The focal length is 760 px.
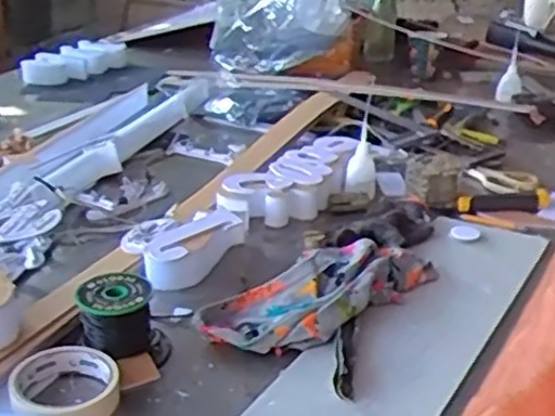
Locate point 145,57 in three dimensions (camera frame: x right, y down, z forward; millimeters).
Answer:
(-306, -348, 1749)

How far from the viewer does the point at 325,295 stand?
74.0cm

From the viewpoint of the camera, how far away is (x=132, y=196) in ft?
3.381

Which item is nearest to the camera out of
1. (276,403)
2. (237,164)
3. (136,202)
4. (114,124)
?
(276,403)

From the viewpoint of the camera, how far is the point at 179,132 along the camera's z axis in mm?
1288

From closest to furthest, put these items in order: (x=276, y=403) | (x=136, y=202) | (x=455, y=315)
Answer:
(x=276, y=403) < (x=455, y=315) < (x=136, y=202)

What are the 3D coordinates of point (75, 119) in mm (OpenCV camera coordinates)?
(-349, -153, 1297)

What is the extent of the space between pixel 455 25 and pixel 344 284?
155.4cm

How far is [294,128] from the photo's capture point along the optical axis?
125.4 cm

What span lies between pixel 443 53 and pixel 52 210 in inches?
41.50

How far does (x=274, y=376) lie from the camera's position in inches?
26.65

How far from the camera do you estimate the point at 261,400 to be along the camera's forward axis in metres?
0.645

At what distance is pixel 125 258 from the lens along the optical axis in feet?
2.746

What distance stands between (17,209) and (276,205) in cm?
32.3

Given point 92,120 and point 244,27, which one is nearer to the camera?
point 92,120

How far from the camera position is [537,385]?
33.3 cm

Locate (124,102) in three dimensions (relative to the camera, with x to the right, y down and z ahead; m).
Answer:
(-0.287, -0.198, 1.409)

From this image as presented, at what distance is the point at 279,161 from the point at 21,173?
35.2 cm

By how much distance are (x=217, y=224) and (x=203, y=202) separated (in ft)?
0.390

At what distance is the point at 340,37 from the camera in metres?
1.546

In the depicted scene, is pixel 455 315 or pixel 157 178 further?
pixel 157 178

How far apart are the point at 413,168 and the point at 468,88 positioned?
644 mm
